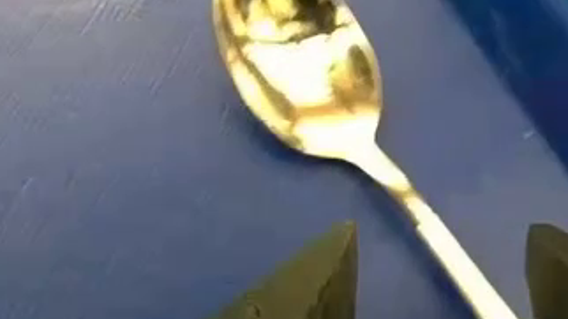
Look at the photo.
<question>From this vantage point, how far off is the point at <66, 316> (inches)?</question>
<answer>About 5.3 in.</answer>
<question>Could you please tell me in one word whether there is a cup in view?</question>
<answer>No</answer>
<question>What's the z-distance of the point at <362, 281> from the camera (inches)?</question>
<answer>About 5.4 in.</answer>
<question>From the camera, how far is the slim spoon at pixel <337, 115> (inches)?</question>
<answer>About 5.9 in.</answer>
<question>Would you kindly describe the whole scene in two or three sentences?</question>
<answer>A shiny, gold-toned spoon lies on a blue surface marked with light scratches, its bowl near the top and its handle running down to the right. Two dark, pointed gripper tips reach in from the bottom and the right edge of the photo.</answer>
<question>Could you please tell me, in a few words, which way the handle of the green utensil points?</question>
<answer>It's gold, not green; toward the lower right.</answer>
